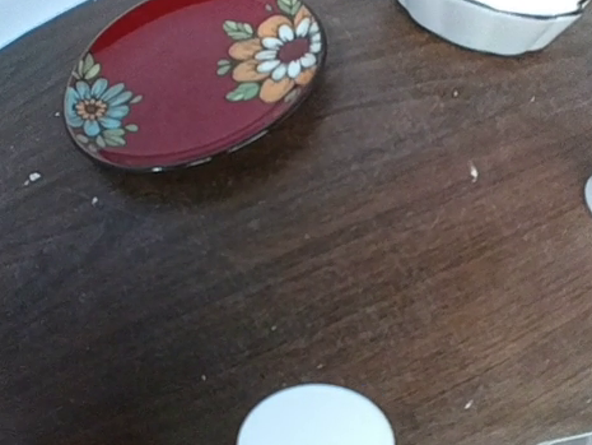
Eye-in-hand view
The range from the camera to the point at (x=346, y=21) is 0.261 m.
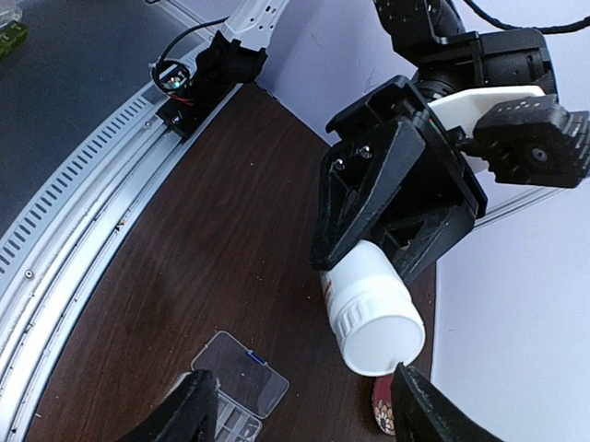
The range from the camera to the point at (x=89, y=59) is 0.385 m.
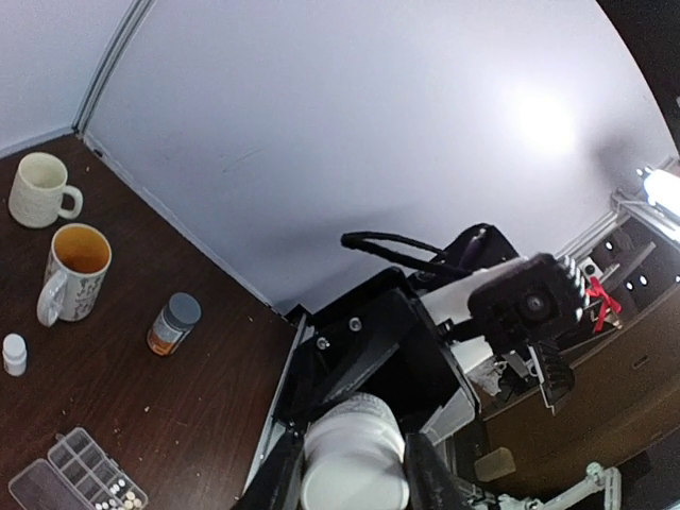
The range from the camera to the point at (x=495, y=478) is 2.326 m.
